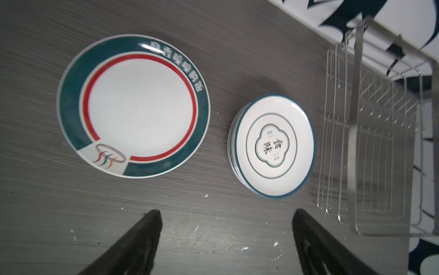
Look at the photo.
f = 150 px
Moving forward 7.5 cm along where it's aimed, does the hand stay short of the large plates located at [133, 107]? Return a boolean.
True

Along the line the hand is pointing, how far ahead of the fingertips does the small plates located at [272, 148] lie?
Around 20.4 cm to go.

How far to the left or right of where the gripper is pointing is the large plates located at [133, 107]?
Should be 14.3 cm left.

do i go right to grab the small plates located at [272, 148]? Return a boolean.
True

